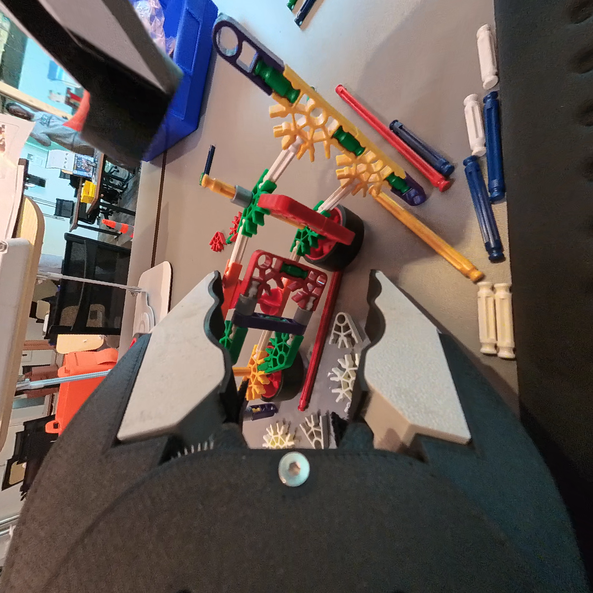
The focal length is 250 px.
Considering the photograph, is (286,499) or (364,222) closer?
(286,499)

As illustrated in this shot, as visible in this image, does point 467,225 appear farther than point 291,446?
No

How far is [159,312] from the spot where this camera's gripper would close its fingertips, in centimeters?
33.8

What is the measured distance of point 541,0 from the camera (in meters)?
0.102

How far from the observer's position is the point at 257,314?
13.2cm

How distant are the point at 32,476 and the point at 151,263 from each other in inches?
113.24

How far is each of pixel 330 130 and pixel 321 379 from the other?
149 mm

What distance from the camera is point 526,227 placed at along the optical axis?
10.2 centimetres

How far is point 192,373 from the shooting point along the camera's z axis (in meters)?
0.073

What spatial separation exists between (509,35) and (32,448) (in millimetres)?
3331

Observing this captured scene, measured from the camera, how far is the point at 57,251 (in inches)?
180.48

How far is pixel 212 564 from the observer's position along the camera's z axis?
38 millimetres

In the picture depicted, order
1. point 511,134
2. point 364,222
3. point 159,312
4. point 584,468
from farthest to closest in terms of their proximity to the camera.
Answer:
point 159,312
point 364,222
point 511,134
point 584,468

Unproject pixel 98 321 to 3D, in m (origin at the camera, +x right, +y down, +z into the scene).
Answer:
(-0.933, 0.119, 1.173)

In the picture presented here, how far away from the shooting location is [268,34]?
0.925ft

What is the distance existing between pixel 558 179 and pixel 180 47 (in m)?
0.464

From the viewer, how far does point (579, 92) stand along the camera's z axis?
0.301ft

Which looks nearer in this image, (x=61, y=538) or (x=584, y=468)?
(x=61, y=538)

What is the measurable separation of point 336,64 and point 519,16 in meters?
0.133

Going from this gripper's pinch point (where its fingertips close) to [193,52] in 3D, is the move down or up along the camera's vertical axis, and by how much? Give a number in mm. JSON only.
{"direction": "up", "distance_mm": 333}

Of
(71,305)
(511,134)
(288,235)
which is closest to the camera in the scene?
(511,134)

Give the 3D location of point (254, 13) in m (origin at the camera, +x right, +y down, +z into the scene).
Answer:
(-0.052, -0.352, 0.310)

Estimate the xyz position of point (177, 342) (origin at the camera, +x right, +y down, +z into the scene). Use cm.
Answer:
(-4.0, 1.6, 8.4)

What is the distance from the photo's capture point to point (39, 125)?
332.5 cm

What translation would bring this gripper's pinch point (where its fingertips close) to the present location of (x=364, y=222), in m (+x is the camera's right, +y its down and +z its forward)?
(0.046, -0.035, 0.018)

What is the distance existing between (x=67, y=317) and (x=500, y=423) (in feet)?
4.754

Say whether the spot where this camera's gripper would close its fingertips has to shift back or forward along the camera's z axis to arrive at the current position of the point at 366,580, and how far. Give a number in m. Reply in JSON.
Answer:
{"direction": "back", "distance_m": 0.115}
